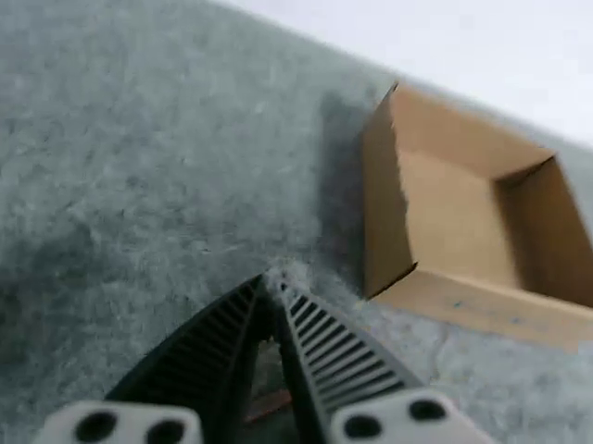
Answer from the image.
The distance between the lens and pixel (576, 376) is 11.0 inches.
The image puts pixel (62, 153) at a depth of 8.9 inches.
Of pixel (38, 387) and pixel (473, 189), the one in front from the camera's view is pixel (38, 387).
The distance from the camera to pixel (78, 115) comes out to 9.6 inches.
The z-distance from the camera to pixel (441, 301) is 9.3 inches.
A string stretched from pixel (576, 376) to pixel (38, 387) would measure 12.4 inches.
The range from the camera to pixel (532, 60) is 15.6 inches.
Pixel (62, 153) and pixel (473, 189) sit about 11.8 inches from each other.
